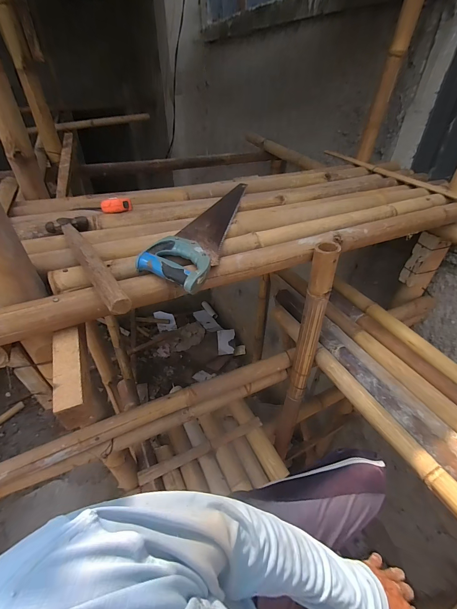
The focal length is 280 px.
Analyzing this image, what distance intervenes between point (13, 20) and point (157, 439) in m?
1.59

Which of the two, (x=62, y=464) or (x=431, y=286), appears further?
(x=431, y=286)

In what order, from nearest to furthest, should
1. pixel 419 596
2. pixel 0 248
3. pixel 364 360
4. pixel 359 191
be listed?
1. pixel 0 248
2. pixel 364 360
3. pixel 359 191
4. pixel 419 596

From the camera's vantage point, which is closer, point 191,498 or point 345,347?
point 191,498

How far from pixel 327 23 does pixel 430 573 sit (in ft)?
9.31

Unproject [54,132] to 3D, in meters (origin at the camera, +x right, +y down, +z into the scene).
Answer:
(-0.765, -0.755, 1.232)

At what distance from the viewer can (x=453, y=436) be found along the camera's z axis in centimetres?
62.3

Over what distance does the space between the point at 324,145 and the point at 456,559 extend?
2.19m

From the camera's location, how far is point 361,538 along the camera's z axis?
1969 millimetres

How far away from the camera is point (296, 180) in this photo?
3.100 feet

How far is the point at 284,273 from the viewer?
1.22 m

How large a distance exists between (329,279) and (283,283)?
0.55m

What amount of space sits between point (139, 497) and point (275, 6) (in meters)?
2.24

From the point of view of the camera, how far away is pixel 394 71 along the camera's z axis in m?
0.93

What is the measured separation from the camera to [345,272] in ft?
4.85

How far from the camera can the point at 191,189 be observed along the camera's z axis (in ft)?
2.68

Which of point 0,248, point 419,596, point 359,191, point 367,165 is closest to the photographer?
point 0,248

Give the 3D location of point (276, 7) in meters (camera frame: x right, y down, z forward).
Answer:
(0.262, -1.625, 1.529)

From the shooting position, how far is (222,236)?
593 mm

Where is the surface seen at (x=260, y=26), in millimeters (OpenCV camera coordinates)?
(201, -1730, 1739)

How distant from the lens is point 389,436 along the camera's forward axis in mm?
622

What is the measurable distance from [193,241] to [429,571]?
7.166 feet

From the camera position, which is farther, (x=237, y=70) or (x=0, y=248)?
(x=237, y=70)
